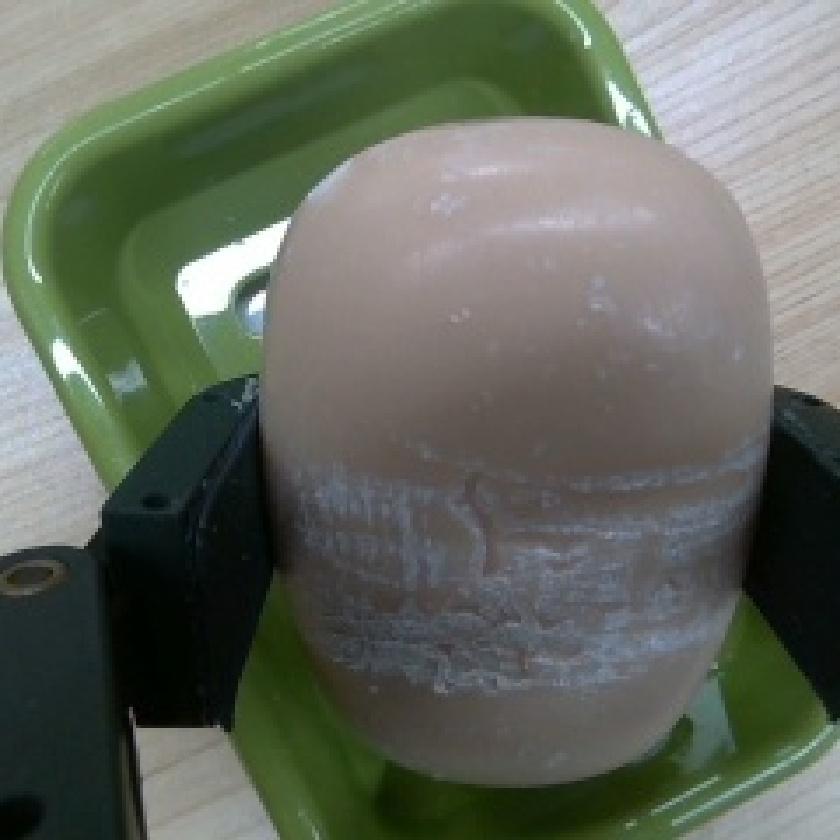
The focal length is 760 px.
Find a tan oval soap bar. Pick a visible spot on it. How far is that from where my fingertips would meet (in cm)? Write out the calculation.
Where the fingertips would meet: at (491, 434), depth ≈ 11.2 cm
Tan oval soap bar: at (519, 386), depth ≈ 6.4 cm
Forward = object depth − fingertip depth = 6.4 − 11.2 = -4.8 cm
Right of the fingertips ≈ -0.2 cm
Down from the fingertips ≈ -0.5 cm
Distance = √(forward² + right² + down²) = √((-4.8)² + (-0.2)² + (-0.5)²) = 4.8 cm
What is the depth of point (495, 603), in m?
0.072
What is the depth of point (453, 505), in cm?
6.8
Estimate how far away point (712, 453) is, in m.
0.069
